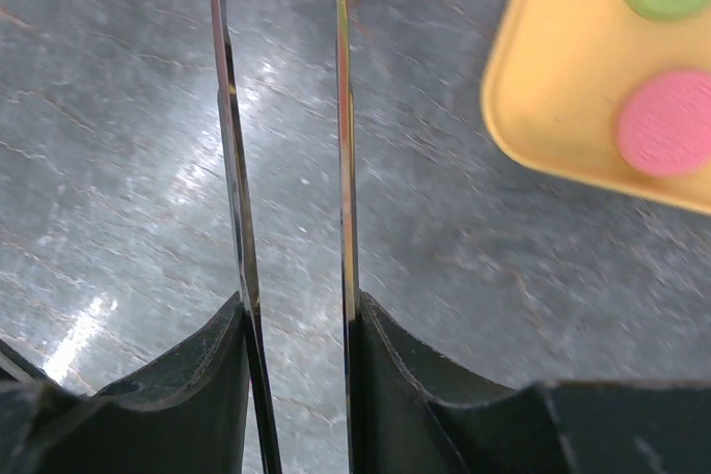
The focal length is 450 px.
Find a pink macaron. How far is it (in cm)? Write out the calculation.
Position in the image: (676, 120)
Edge pixels: (676, 72), (676, 174)
Size in the image = 174 - 72 = 102 px
Physical size ≈ 4.4 cm
Distance = focal length · physical size / size in the image = 450 · 4.4 / 102 = 19.4 cm
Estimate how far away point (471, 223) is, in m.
0.227
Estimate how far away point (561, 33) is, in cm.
19.5
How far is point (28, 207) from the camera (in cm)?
26.6
